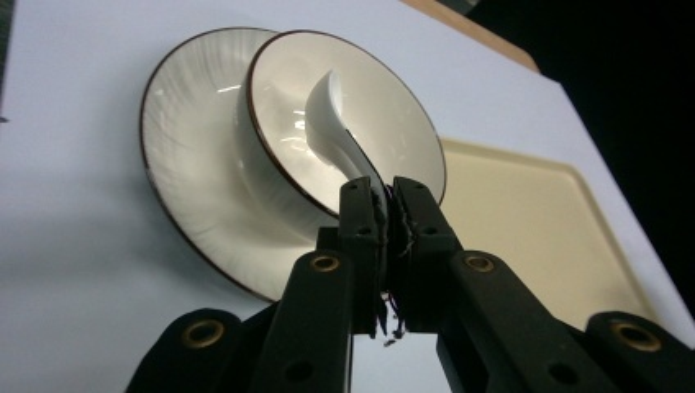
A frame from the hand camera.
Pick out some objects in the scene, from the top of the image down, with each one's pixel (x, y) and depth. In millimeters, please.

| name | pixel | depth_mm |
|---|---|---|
| white plate | [190, 99] | 191 |
| white bowl | [281, 172] | 134 |
| beige tray | [540, 216] | 403 |

